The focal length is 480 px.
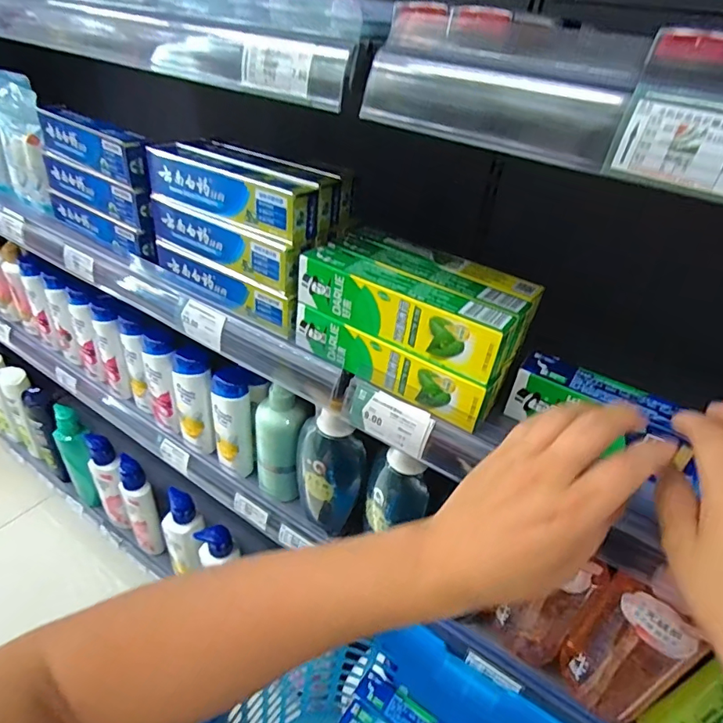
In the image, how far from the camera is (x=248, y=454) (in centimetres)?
64.7

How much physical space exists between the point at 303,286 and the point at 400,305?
96mm

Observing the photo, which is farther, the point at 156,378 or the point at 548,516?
the point at 156,378

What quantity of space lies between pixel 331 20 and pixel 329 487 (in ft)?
1.427

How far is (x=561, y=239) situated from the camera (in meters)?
0.573

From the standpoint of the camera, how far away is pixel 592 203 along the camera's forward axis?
0.550m

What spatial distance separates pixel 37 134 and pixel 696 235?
0.749 metres

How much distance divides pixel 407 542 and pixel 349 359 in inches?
7.47

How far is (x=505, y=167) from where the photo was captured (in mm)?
555

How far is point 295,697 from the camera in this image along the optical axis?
610 millimetres

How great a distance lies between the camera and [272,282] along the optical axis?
0.447 meters

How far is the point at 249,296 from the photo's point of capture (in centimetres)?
46.3

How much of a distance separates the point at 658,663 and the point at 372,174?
63.5 centimetres

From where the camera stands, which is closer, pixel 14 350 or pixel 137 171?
pixel 137 171

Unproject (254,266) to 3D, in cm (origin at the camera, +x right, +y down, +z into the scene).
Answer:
(-9.8, -8.7, 44.5)

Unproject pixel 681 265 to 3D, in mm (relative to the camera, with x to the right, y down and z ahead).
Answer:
(358, -108, 543)

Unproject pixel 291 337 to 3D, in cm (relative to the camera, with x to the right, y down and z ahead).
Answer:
(-6.6, -2.3, 45.9)

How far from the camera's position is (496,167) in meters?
0.556

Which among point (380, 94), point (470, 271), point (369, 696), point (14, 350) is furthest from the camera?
point (14, 350)

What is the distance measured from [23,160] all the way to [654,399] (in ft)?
2.344

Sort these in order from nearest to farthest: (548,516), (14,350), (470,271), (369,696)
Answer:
(548,516) < (470,271) < (369,696) < (14,350)

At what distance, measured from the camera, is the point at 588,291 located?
0.581 metres

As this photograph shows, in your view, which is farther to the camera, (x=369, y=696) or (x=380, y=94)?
(x=369, y=696)
